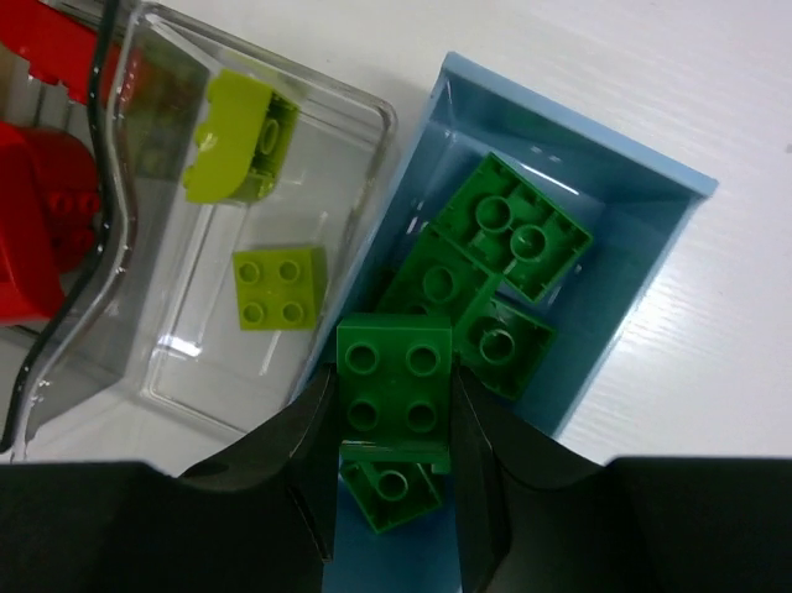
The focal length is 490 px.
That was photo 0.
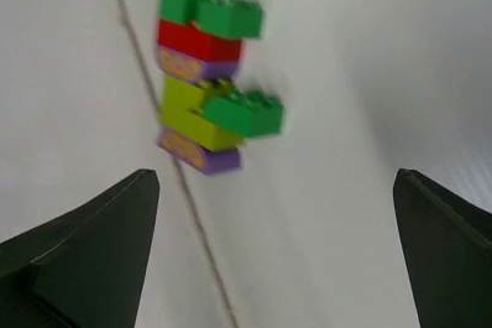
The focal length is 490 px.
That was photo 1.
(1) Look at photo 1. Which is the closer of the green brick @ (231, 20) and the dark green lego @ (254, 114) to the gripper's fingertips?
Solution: dark green lego
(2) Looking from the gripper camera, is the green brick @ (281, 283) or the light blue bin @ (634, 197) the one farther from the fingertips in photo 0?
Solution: light blue bin
